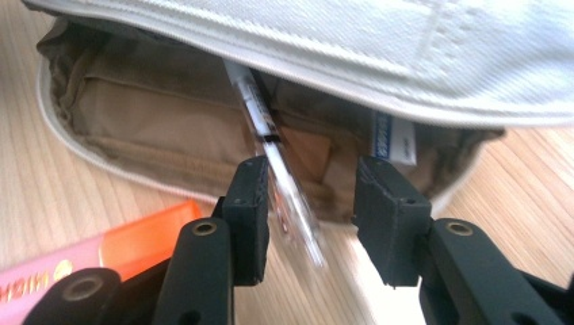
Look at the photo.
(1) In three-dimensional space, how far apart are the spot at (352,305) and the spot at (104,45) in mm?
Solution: 189
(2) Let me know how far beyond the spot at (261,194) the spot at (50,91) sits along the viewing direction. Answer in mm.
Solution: 73
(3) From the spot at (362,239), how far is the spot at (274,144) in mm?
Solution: 45
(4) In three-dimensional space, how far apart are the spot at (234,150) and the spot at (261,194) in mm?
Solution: 69
